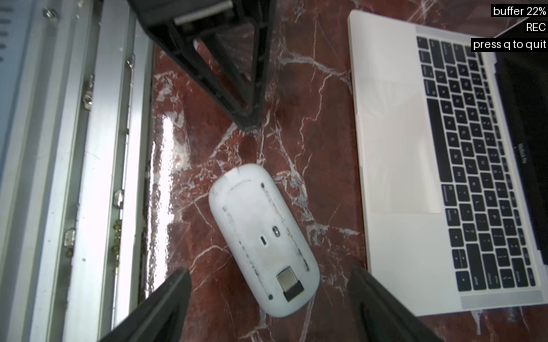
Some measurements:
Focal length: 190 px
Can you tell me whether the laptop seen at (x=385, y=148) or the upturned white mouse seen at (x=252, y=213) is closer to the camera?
The upturned white mouse.
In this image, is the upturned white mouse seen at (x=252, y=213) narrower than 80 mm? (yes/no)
Yes.
